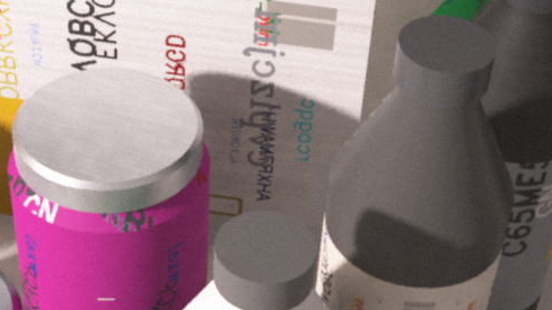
Seen from the camera, the bottle located at (415, 249) lies at a depth of 0.400 m.
The image puts the surface at (505, 255) at a depth of 0.509 m.
The surface at (412, 145) appears at a camera distance of 0.392 m.
